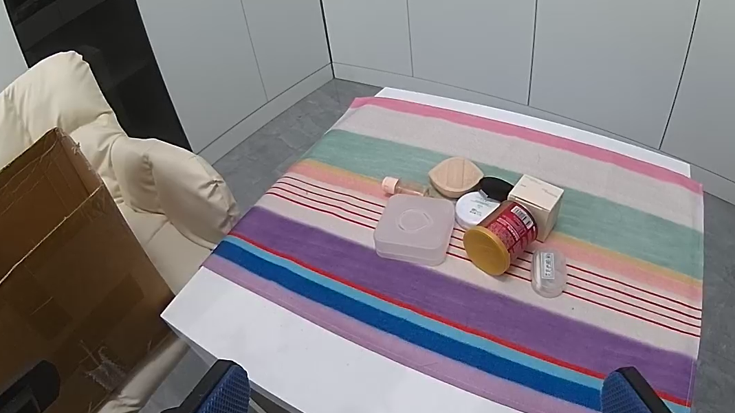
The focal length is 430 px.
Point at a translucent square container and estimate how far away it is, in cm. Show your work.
Position in the image: (412, 228)
Edges: (378, 219), (450, 235)
Apparent size = √((450 − 378)² + (235 − 219)²) = 74 px
Real size ≈ 8.4 cm
Distance from the camera = focal length × real size / apparent size = 430 × 8.4 / 74 = 48.8 cm
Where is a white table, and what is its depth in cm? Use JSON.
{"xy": [421, 403], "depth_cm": 36.1}
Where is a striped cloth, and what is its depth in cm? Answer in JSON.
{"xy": [490, 321], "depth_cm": 41.3}
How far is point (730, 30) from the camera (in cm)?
80.4
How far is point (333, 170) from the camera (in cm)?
58.3
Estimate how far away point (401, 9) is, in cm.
136.0
